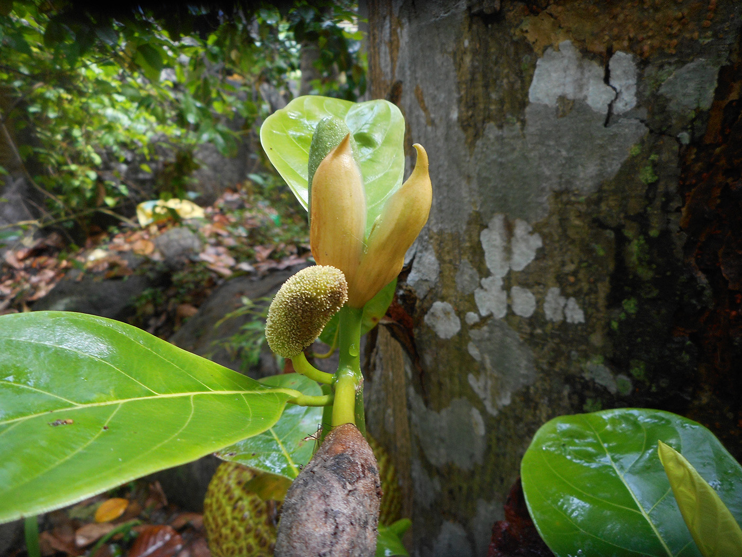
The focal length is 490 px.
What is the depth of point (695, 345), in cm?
27.6
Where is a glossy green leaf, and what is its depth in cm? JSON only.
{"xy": [364, 130], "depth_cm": 28.0}
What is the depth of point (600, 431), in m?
0.274
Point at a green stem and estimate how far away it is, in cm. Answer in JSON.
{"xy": [349, 371], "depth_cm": 21.7}
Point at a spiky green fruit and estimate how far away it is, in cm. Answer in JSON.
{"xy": [304, 308], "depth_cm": 18.1}
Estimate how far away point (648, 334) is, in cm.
28.5
